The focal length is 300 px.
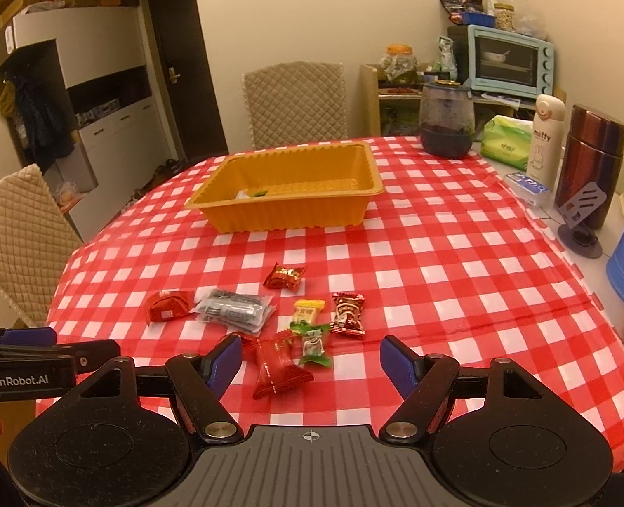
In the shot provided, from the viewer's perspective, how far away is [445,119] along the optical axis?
0.55m

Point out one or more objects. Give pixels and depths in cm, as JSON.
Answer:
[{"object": "checked cloth", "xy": [435, 270], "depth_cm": 34.4}]

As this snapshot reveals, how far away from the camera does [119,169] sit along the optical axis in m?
2.21

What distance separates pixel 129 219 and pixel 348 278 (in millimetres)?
491

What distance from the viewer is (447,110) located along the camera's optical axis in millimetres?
544

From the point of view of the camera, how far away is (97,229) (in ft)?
6.46

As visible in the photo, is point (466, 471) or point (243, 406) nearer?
point (466, 471)

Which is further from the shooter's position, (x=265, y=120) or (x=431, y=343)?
(x=265, y=120)

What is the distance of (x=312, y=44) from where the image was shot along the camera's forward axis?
1.22 metres

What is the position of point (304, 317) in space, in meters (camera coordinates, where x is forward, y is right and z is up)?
(0.300, -0.008, -0.063)

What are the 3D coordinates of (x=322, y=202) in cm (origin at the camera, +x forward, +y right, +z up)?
(39.7, 1.3, 6.6)

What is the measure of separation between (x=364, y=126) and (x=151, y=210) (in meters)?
1.15

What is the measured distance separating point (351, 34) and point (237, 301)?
140.9 cm

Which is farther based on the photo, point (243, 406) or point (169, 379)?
point (243, 406)

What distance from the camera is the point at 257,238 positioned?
43.8 centimetres

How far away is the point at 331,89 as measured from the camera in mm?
1176

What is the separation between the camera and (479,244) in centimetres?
37.1

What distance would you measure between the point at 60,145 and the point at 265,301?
248.8cm
